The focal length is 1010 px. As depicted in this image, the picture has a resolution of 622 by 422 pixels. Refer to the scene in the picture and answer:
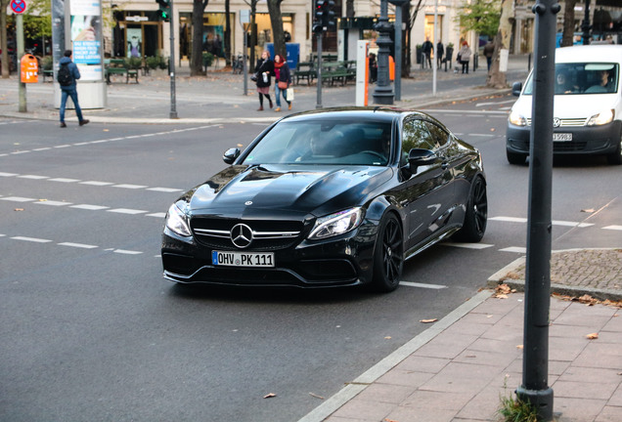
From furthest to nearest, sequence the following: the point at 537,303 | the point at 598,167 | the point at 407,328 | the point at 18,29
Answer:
1. the point at 18,29
2. the point at 598,167
3. the point at 407,328
4. the point at 537,303

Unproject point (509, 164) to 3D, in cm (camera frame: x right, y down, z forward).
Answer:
(346, -81, 1762)

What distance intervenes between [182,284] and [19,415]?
322 centimetres

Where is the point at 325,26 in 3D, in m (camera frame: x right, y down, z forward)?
(0.43, -5.55, 30.39)

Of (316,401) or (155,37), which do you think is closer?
(316,401)

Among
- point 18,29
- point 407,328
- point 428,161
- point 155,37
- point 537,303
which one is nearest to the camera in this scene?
point 537,303

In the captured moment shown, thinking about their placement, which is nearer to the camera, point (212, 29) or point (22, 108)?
point (22, 108)

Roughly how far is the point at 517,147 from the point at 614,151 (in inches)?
64.5

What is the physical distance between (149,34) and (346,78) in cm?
2856

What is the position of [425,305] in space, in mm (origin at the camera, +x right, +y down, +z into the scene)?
(903, 742, 7934)

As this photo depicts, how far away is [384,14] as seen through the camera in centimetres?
3097

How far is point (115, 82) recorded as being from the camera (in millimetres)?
45406

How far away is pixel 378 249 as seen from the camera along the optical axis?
316 inches

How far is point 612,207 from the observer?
12.8 metres

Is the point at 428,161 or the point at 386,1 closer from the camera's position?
the point at 428,161

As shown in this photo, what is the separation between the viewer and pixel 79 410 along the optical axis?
5.56 m

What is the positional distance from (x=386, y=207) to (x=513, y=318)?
59.8 inches

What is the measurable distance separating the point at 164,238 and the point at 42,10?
157 feet

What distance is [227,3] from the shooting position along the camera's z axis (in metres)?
61.5

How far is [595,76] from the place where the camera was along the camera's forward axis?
59.6 ft

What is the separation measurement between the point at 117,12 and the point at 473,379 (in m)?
66.0

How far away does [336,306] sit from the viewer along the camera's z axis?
7941 mm

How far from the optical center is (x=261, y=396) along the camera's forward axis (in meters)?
5.79
